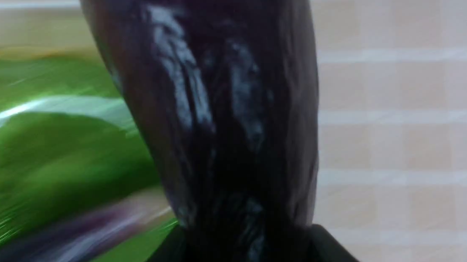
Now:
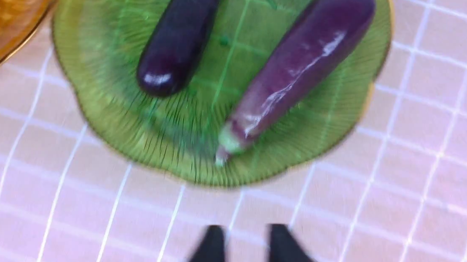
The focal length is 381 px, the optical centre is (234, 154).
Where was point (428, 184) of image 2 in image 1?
out of view
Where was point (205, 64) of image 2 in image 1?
out of view
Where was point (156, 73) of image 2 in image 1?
out of view
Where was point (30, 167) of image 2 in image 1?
out of view
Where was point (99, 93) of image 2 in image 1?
out of view
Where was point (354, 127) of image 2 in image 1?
out of view
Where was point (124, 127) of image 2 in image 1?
out of view
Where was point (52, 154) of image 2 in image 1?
out of view
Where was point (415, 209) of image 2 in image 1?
out of view
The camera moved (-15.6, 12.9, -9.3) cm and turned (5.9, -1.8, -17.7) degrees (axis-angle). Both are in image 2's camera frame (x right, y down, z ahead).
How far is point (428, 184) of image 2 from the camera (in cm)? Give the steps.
Match in image 1: out of view, so can't triangulate
Estimated depth ≈ 31.8 cm
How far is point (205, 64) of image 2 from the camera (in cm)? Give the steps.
Match in image 1: out of view, so can't triangulate
Estimated depth ≈ 31.6 cm
